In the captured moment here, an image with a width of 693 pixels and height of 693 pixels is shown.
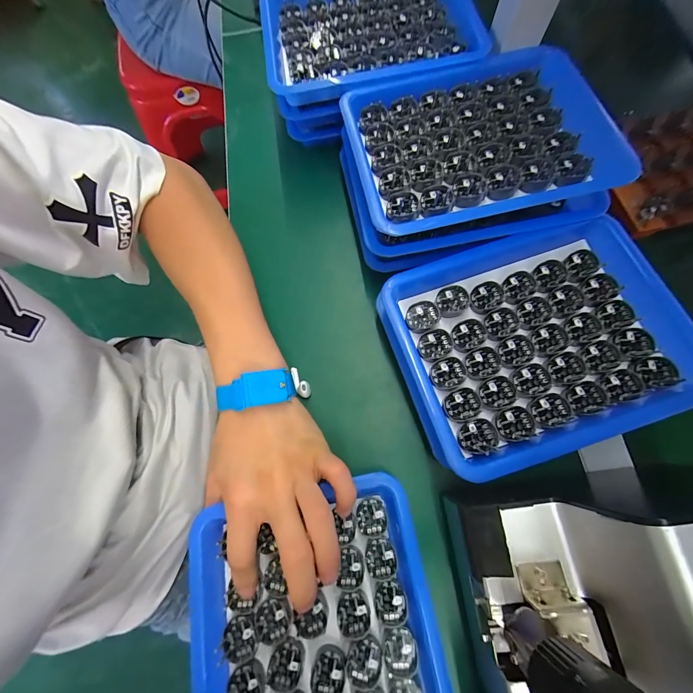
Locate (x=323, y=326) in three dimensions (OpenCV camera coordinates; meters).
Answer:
(-0.026, -0.022, 0.351)

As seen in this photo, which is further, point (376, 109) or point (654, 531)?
point (376, 109)

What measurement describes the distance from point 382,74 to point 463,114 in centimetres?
8.5

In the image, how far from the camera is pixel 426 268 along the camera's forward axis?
275mm

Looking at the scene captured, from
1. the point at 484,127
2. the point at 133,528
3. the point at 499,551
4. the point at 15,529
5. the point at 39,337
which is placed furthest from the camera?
the point at 133,528

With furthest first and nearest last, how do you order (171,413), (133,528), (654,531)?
(171,413)
(133,528)
(654,531)

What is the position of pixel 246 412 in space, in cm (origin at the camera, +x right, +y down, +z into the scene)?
(-7.9, 5.2, 25.2)

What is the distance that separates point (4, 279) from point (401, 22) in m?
0.431

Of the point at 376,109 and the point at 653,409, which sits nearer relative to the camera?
the point at 653,409

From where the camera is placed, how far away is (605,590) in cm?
17.3

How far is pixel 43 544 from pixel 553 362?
1.340 ft

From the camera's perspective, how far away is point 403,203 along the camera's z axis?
272mm

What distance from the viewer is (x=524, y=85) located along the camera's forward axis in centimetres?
29.5

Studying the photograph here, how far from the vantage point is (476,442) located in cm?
23.8

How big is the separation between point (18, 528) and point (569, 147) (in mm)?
517

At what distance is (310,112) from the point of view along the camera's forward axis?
0.334 meters

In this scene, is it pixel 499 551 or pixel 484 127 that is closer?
pixel 499 551

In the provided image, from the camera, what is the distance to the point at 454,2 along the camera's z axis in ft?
1.214

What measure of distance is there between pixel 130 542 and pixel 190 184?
35.7cm

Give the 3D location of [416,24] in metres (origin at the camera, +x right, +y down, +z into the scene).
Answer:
(0.070, -0.322, 0.318)

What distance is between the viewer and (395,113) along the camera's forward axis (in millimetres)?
304

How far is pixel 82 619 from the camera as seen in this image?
0.315 meters

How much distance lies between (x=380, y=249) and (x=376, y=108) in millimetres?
144
